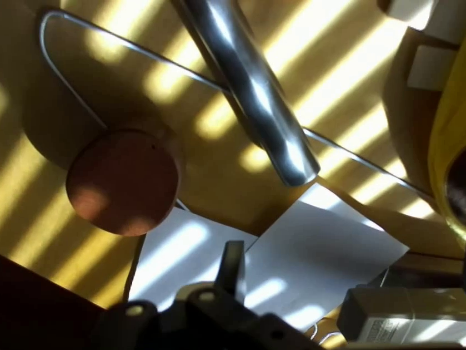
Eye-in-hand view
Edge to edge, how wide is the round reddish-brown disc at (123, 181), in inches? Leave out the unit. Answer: 2.0
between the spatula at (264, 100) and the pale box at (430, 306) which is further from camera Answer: pale box
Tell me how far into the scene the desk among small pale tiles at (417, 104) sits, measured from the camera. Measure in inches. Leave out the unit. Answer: 8.0
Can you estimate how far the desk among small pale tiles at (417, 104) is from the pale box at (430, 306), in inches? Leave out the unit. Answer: 4.4
